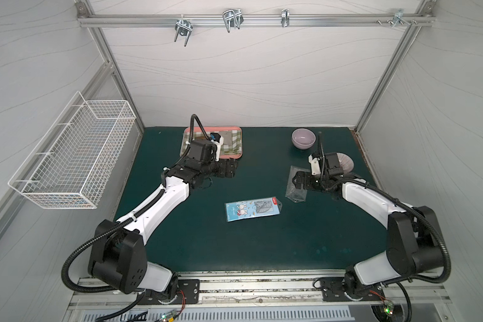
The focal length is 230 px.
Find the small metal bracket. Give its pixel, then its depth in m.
(285, 20), 0.794 m
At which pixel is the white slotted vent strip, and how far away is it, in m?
(181, 315), 0.713 m
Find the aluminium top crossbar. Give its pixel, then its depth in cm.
(83, 20), 78.1 cm
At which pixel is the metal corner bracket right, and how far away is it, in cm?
(398, 14), 77.8 cm
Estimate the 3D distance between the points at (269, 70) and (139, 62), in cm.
56.2
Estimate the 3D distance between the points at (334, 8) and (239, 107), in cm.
56.6
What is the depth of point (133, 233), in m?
0.430
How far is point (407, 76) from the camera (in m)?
0.927
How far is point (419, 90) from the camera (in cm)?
85.8
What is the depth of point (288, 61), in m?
0.981
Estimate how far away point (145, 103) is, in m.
1.132
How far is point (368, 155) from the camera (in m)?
1.184
